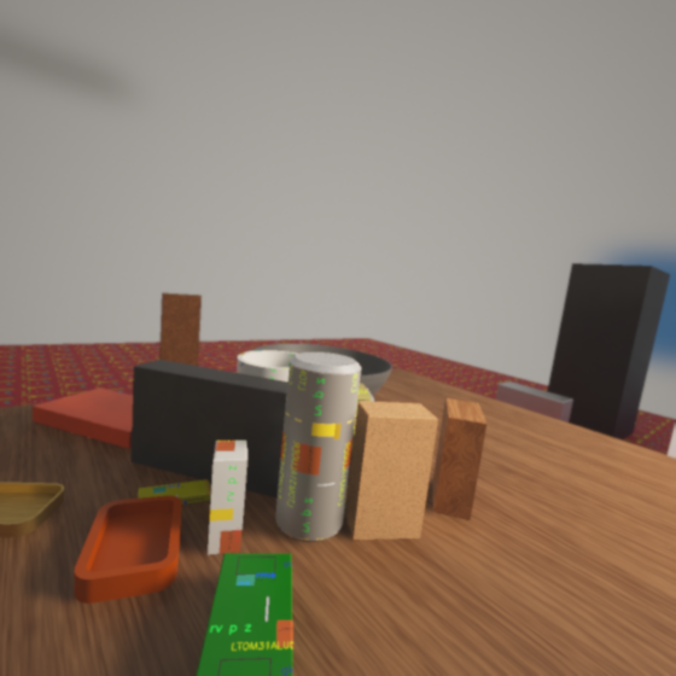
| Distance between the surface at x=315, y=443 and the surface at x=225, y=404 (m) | 0.107 |
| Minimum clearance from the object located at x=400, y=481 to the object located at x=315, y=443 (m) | 0.005 |
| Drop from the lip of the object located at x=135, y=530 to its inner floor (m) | 0.009 |
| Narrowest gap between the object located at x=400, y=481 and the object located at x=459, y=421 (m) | 0.026 |
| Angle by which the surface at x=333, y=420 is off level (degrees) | 90 |
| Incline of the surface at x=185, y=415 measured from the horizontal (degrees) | 90 |
